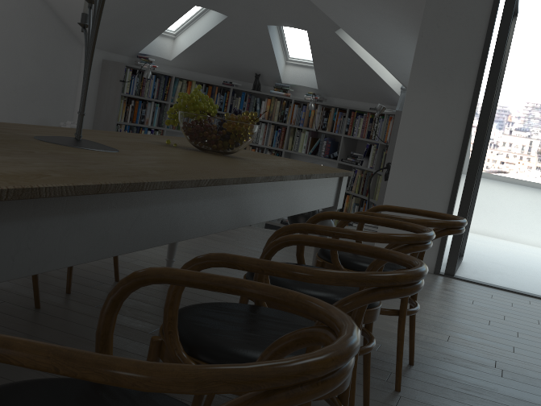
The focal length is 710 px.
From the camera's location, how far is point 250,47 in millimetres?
10220

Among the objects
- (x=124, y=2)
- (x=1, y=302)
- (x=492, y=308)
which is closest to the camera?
(x=1, y=302)

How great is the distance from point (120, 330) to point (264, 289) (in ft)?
6.43

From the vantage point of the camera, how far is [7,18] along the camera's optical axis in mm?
7946

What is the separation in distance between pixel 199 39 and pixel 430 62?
4.96m

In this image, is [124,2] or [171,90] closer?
[124,2]

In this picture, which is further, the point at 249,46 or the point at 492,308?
the point at 249,46

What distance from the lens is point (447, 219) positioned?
10.4 ft

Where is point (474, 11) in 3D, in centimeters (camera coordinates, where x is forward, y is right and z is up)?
(563, 160, 150)

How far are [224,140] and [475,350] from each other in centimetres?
180

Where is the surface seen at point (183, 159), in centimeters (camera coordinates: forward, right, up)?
(251, -30, 15)

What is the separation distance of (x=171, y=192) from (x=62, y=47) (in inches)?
302

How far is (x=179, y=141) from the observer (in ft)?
11.8

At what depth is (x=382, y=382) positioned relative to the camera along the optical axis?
298 cm

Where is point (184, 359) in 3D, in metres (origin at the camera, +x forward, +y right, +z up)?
(1.53, -0.19, -0.34)

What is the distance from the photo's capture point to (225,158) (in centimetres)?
297

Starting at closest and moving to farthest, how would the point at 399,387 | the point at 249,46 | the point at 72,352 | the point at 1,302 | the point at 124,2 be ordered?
the point at 72,352 → the point at 399,387 → the point at 1,302 → the point at 124,2 → the point at 249,46

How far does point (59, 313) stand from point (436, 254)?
140 inches

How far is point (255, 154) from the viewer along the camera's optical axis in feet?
12.2

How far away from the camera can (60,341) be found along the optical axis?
9.08 ft

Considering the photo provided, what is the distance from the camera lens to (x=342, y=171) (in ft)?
11.7

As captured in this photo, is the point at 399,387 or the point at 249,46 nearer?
the point at 399,387

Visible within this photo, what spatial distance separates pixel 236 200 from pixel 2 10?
21.3 ft
